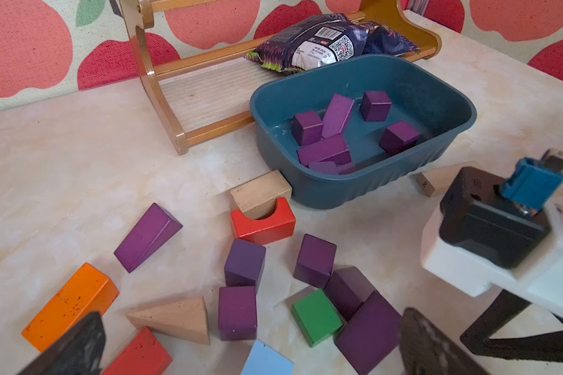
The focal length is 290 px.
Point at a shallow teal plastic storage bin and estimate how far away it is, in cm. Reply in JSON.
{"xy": [427, 103], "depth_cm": 37.6}
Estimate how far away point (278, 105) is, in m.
0.372
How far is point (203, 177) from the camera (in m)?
0.349
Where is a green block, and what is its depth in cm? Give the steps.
Position in the image: (315, 314)
Opposite edges: (299, 327), (334, 307)
Span in the image = √((334 − 299)² + (327 − 307)²) = 40 px
True span ≈ 3.2 cm
Distance from the camera = focal length × true span / span in the image = 290 × 3.2 / 40 = 23.2 cm
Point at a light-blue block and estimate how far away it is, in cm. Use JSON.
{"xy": [266, 373], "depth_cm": 19.4}
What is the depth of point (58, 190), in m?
0.334
